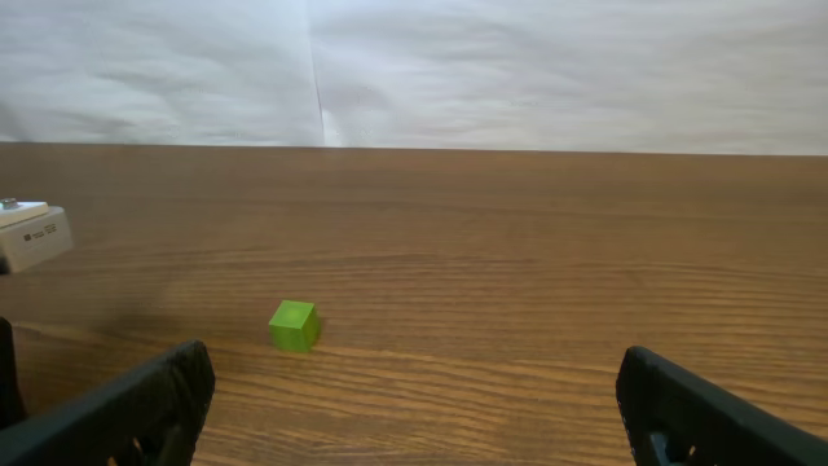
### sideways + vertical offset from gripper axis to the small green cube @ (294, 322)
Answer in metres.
0.091 m left; 0.131 m down.

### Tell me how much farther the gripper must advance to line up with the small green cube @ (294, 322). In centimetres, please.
Approximately 17.2 cm.

